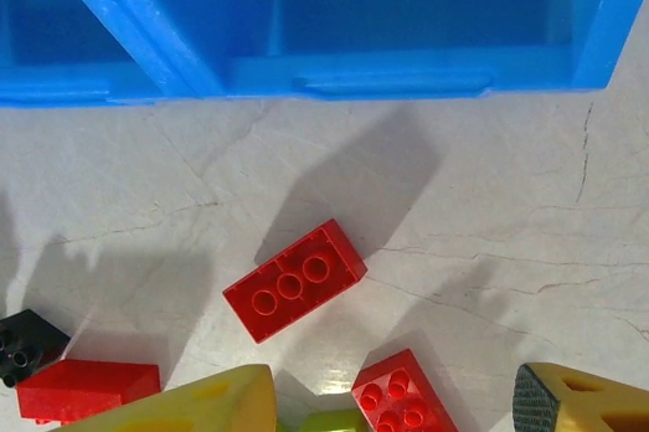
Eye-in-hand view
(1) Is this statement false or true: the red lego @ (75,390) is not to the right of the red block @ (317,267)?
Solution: True.
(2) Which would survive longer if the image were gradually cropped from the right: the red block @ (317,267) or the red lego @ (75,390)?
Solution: The red lego.
